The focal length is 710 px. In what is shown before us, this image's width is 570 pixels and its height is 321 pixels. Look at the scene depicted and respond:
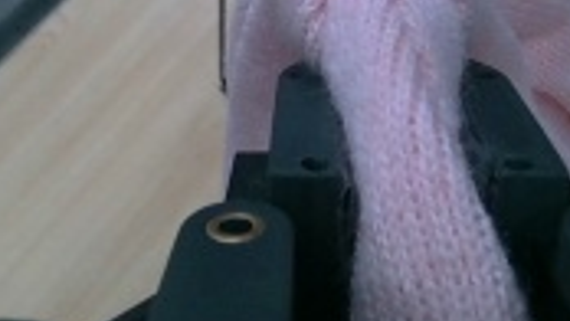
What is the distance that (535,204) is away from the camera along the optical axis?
0.08 metres

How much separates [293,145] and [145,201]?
0.34 meters

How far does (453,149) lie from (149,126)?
373 millimetres

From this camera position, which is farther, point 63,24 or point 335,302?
point 63,24

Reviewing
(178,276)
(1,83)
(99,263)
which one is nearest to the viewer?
(178,276)

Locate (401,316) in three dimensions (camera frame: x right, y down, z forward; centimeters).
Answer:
(1.3, 1.7, 7.8)

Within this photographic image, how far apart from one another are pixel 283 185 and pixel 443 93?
0.080 ft

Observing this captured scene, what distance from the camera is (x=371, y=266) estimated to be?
81 mm

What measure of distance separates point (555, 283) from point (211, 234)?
3.8cm

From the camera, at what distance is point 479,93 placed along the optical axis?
0.10 metres

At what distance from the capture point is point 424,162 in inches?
3.25

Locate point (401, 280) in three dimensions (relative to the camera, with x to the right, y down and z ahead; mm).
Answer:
(13, 13, 79)

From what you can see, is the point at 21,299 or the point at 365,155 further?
the point at 21,299

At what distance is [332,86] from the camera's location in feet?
0.31

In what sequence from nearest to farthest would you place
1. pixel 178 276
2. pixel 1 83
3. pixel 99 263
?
1. pixel 178 276
2. pixel 99 263
3. pixel 1 83

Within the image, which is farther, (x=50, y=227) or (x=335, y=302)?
(x=50, y=227)

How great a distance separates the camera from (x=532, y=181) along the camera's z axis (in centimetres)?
7.9

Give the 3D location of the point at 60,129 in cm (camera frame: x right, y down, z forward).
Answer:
(-14.3, -2.1, 46.3)

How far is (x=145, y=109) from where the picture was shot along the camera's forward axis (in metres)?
0.45

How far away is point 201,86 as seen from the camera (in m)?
0.44

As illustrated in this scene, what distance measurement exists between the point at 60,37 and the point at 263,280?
47.6 centimetres

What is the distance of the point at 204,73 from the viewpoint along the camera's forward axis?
0.45m

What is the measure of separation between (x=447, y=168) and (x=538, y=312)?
0.062ft
